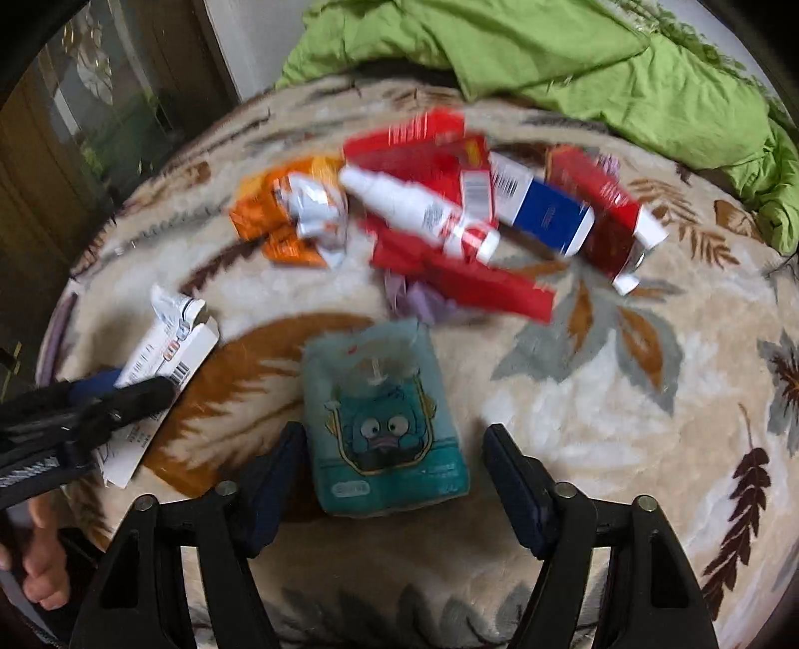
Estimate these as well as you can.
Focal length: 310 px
If you set aside whichever of the orange wrapper and the teal tissue pack is farther from the camera, is the orange wrapper what remains?
Answer:
no
A tight bounding box around the teal tissue pack must grow to also include the orange wrapper. Which side edge has to be pushed outward, the right or left one?
Answer:
left
A crop window is centered on the teal tissue pack. To re-center it on the orange wrapper, which way should it slide, left or right?
Answer:
left
